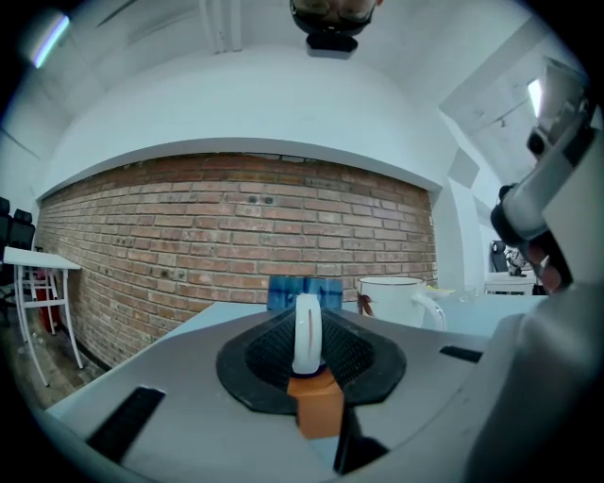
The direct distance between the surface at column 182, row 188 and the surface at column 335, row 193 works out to 74.0 cm.
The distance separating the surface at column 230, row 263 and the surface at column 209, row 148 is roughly 52.9 cm.
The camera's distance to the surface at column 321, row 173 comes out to 66.9 cm.
